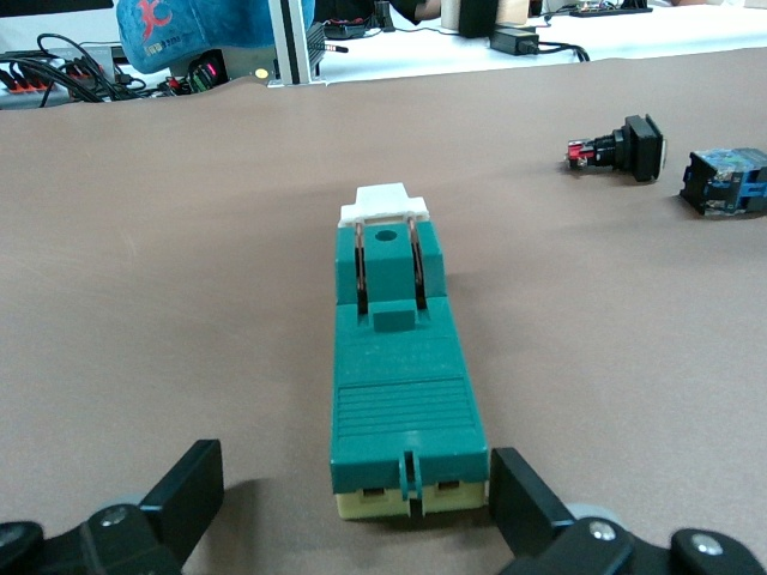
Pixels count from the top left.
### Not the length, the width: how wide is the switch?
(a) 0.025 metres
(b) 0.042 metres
(b) 0.042 metres

